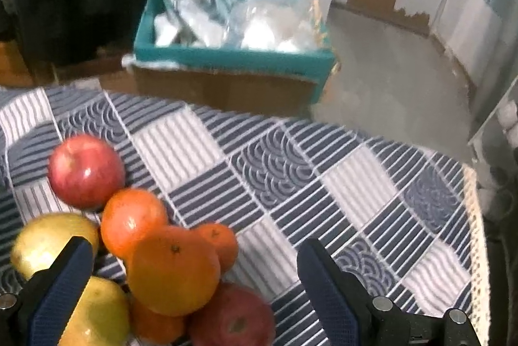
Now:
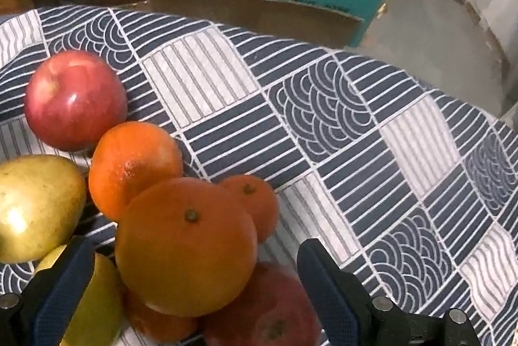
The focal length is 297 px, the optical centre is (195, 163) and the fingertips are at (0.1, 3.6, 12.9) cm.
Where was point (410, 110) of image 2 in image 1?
[348, 160]
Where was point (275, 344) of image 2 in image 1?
[238, 334]
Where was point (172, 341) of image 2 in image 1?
[167, 344]
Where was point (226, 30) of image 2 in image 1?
[197, 110]
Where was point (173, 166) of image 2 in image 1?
[161, 218]
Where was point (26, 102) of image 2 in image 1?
[49, 173]
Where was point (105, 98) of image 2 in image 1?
[110, 171]
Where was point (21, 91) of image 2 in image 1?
[40, 161]
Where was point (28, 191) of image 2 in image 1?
[58, 238]
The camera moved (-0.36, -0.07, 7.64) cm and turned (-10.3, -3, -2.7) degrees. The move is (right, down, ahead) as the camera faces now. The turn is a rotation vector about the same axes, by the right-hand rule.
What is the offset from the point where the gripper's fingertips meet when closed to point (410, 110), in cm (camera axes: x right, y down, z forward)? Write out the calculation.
Same point in image 1: (348, 160)
Lens distortion: too large to triangulate
Depth by eye ≈ 20.7 cm
Right of the camera ≈ 19.0 cm
Down from the camera ≈ -4.7 cm
From the fingertips = (right, down, depth) - fingertips = (19.0, -4.7, 20.7) - (0.1, 3.6, 12.9) = (18.9, -8.3, 7.8) cm
Is that point where the fingertips would close? no
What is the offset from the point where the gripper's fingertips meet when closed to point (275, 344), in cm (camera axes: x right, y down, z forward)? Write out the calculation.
Same point in image 1: (238, 334)
Lens distortion: noticeable, but triangulation still works here
Corrected for the turn = (238, 334) rotated by (10.3, 3, 2.7) degrees = (244, 272)
Parallax in y = 272 - 344 = -72 px
Pixels from centre = 272 - 163 = 109 px
Depth = (focal length · move down - pixels from centre · move ahead) / parallax = (297 · (-0.07) - 109 · 7.64) / (-72) = (-20.79 - 832.76) / (-72) = -853.55 / (-72) = 11.9 cm
Right of the camera ≈ 3.8 cm
Down from the camera ≈ 8.6 cm
From the fingertips = (right, down, depth) - fingertips = (3.8, 8.6, 11.9) - (0.1, 3.6, 12.9) = (3.7, 5.0, -1.0) cm
Is that point where the fingertips would close? no
